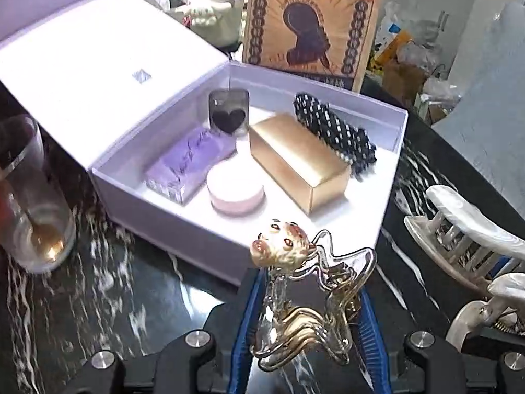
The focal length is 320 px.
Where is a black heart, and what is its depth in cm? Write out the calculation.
Position in the image: (224, 120)
Opposite edges: (211, 123), (244, 120)
Size in the image = sqrt((244 - 211)**2 + (123 - 120)**2) = 33 px
True size ~ 3.6 cm
Distance from the camera = focal length * true size / size in the image = 320 * 3.6 / 33 = 34.9 cm
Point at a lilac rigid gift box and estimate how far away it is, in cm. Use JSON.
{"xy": [68, 42], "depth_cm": 24.4}
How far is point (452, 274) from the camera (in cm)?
13.6
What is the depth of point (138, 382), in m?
0.064
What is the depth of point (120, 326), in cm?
19.2
